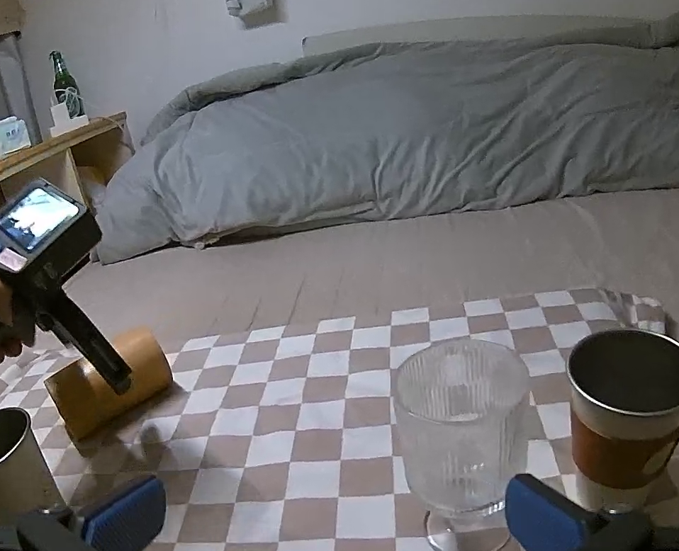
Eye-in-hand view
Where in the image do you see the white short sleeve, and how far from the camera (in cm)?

There isn't a white short sleeve in this view.

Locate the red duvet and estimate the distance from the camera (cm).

This image doesn't seem to have a red duvet in it.

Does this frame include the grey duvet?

yes

